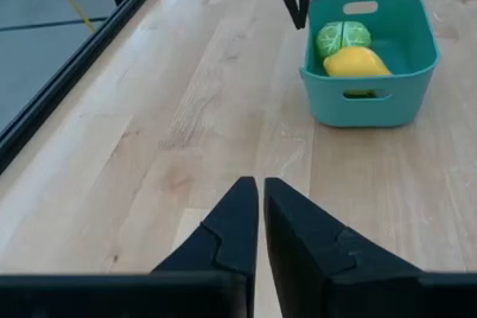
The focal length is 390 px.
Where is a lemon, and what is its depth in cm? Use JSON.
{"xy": [355, 62], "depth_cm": 33.5}
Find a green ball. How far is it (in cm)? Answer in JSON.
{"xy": [341, 33], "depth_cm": 37.5}
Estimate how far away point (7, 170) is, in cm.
38.6
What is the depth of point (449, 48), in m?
0.389
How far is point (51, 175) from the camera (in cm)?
36.7
